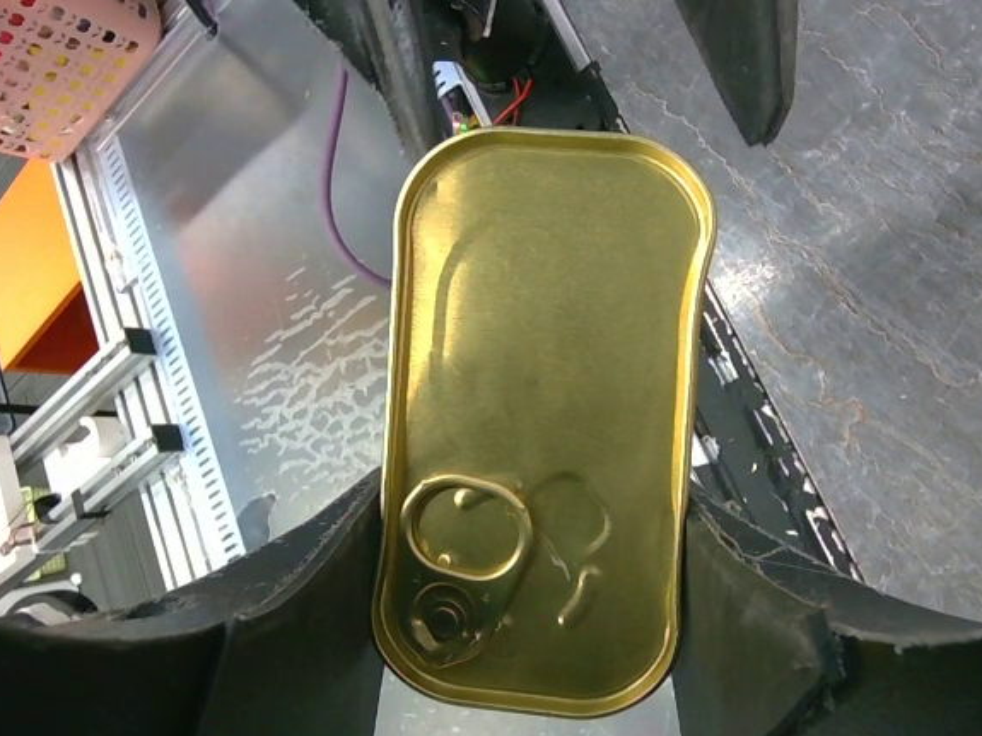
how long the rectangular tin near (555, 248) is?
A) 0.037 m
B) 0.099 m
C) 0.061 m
B
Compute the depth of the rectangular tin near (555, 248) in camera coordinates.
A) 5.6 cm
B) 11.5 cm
B
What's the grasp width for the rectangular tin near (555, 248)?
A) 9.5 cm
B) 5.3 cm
B
